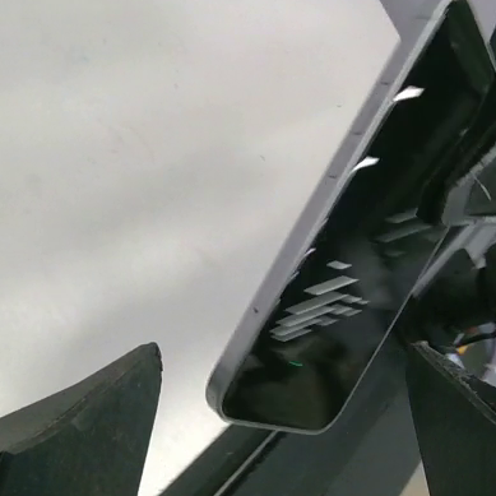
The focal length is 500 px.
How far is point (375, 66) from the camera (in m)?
0.651
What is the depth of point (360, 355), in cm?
18.7
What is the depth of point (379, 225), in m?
0.162
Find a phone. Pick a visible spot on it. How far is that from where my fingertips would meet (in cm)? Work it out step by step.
Where the fingertips would meet: pixel (283, 355), depth ≈ 14.9 cm
Phone: pixel (341, 282), depth ≈ 16.2 cm
Forward = object depth - fingertip depth = 16.2 - 14.9 = 1.3 cm
Right of the fingertips ≈ 1.9 cm
Down from the fingertips ≈ -2.2 cm
Straight-line distance = √(forward² + right² + down²) = √(1.3² + 1.9² + (-2.2)²) = 3.2 cm
